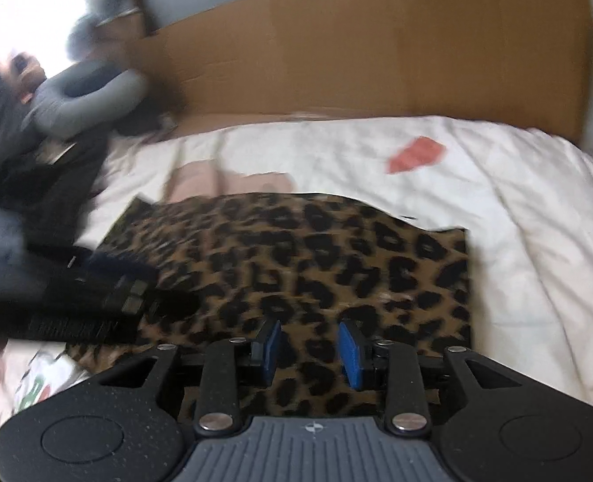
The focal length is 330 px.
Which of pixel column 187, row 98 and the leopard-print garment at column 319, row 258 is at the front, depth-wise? the leopard-print garment at column 319, row 258
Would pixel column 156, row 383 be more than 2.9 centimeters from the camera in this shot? yes
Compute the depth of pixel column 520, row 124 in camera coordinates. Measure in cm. approximately 31.8 centimeters
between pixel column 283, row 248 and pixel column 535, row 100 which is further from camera pixel column 535, row 100
